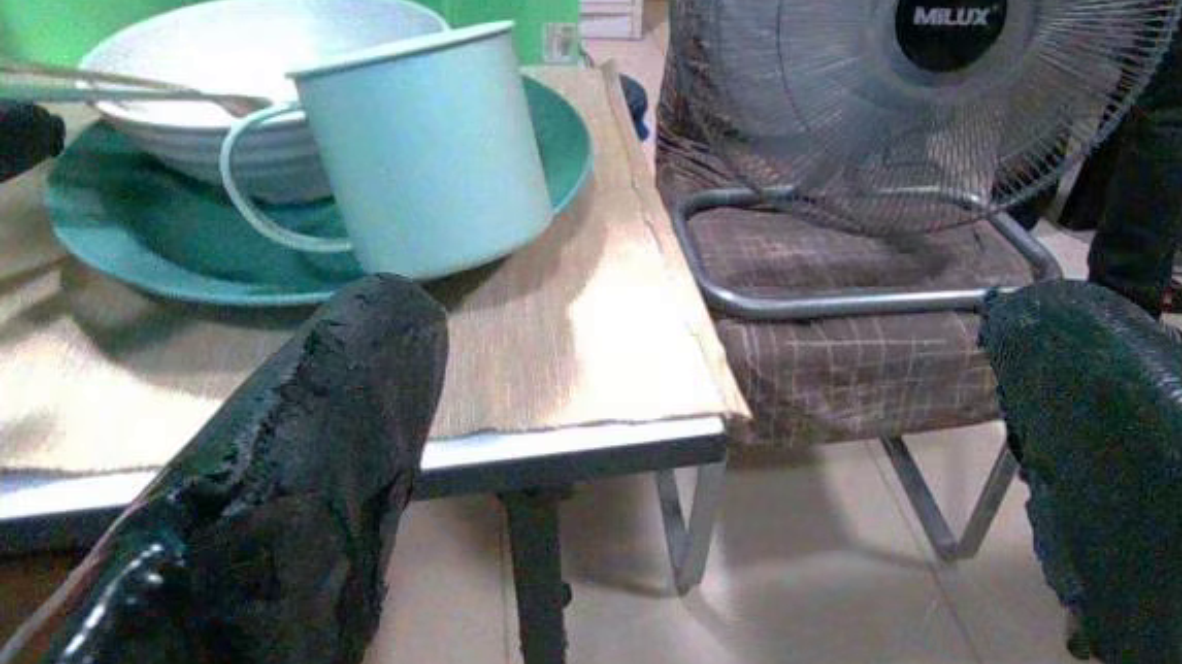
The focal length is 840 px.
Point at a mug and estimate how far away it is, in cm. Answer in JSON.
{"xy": [419, 120], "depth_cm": 27.4}
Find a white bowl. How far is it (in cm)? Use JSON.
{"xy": [221, 46], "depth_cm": 42.0}
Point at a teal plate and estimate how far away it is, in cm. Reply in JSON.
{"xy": [161, 231], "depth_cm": 34.6}
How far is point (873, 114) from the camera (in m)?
0.71
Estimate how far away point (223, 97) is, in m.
0.38
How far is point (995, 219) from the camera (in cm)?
90.6
